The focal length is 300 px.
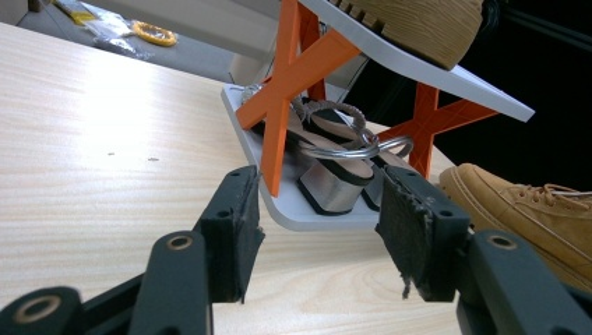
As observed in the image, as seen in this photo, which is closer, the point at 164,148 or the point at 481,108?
the point at 164,148

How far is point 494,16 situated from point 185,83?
4.021 ft

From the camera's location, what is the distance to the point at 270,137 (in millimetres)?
298

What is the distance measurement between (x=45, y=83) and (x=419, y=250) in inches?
13.93

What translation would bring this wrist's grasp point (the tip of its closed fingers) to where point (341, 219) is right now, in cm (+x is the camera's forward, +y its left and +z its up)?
(19.1, -3.6, -4.5)

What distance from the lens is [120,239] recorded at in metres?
0.20

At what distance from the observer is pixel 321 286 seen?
0.803 feet

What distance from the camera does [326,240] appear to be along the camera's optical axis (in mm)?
290

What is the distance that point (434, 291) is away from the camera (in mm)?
75

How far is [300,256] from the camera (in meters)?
0.26

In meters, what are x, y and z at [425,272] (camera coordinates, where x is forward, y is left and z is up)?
(0.074, -0.032, -0.026)

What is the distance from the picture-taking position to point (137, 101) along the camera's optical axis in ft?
1.08

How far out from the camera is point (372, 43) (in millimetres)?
199

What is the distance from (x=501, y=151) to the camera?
45.78 inches

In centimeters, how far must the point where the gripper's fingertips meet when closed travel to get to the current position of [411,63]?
13.3

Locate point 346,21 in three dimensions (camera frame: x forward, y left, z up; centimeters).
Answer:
(21.9, -3.7, 10.6)

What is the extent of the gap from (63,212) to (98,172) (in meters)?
0.04

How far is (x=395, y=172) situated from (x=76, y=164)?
0.24 metres

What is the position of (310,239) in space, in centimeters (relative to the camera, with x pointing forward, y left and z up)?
(28.1, -1.4, -6.6)

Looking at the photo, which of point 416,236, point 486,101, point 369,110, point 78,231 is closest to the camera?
point 416,236

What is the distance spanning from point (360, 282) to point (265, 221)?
100 mm

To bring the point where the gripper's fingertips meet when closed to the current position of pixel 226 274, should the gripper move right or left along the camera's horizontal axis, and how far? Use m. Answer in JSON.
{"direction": "left", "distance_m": 0.026}

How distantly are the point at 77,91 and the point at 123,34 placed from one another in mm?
1863

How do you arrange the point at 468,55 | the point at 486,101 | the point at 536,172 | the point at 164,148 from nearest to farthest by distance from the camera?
the point at 486,101 < the point at 164,148 < the point at 536,172 < the point at 468,55

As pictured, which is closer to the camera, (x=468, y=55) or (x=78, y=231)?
(x=78, y=231)

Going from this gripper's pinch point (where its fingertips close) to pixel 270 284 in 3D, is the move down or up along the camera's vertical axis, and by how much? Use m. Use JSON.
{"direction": "down", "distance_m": 0.079}

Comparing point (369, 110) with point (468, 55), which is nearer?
point (468, 55)
